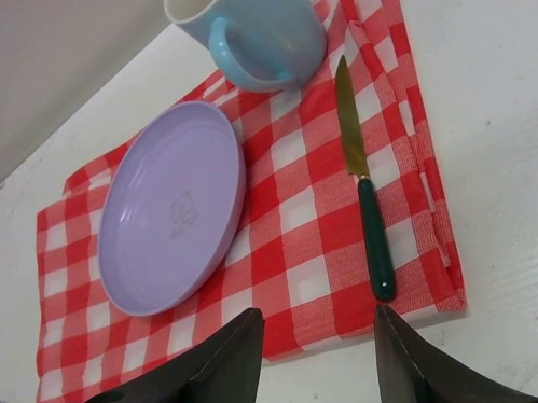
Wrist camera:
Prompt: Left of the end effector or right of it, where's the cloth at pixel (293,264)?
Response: The answer is left.

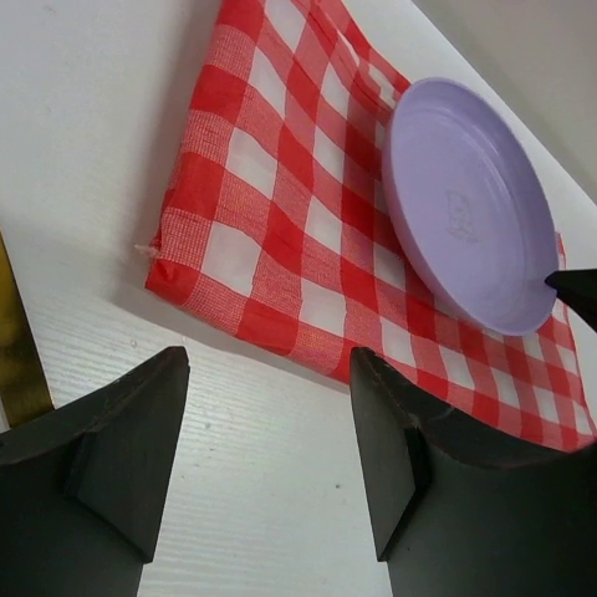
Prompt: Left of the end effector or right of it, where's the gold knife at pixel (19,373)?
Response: The answer is left.

